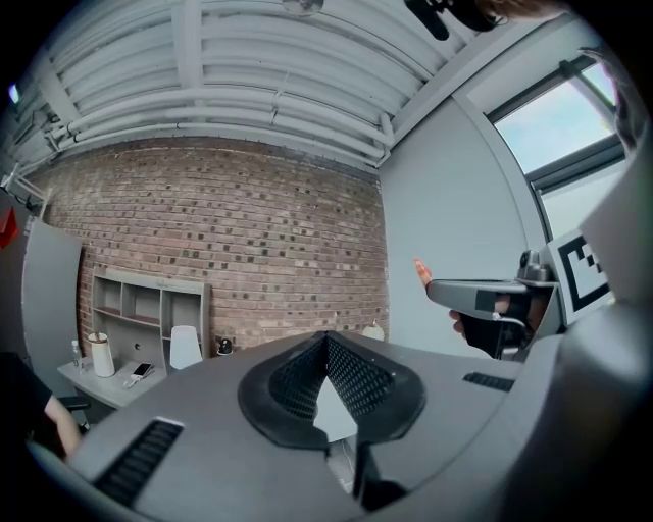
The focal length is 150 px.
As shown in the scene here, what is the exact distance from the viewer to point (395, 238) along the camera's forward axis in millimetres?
1323

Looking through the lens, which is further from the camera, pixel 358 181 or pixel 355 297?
pixel 358 181

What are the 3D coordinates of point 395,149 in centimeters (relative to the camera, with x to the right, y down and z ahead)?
(73.9, -116.0, 134.1)

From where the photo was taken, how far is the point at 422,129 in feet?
3.36

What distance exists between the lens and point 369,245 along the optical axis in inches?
51.98

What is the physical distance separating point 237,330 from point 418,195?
167.5 centimetres

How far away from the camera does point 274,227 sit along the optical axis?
1038 mm

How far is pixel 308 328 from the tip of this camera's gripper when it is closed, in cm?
99.9

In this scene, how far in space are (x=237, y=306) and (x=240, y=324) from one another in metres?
0.12

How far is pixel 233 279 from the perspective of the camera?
2.896 feet

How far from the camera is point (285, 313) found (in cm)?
96.7

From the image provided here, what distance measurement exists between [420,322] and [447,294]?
3.771 feet

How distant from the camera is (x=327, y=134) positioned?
3.348ft

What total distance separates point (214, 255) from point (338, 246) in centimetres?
87.7

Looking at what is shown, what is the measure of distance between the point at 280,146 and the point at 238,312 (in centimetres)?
138.6

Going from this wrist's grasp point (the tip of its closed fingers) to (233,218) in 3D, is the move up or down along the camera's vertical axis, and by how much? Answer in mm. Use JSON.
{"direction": "up", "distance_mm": 329}

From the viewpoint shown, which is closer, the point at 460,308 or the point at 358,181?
the point at 460,308

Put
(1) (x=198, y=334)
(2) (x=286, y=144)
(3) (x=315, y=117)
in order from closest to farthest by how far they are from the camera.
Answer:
(1) (x=198, y=334)
(3) (x=315, y=117)
(2) (x=286, y=144)

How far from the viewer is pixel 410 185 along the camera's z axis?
119.1 centimetres

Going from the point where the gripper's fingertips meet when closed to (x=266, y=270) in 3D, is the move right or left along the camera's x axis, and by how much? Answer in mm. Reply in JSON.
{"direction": "left", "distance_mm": 389}

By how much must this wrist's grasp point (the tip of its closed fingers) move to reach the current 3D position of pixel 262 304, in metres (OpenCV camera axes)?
(-0.406, 0.236, 0.815)

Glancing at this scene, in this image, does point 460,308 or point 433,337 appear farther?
point 433,337

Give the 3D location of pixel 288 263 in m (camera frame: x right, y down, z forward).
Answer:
(-0.251, 0.030, 1.032)

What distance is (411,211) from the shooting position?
3.872ft

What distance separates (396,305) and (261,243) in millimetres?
1186

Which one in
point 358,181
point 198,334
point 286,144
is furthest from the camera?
point 358,181

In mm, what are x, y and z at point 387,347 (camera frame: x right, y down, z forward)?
(35, 49, 76)
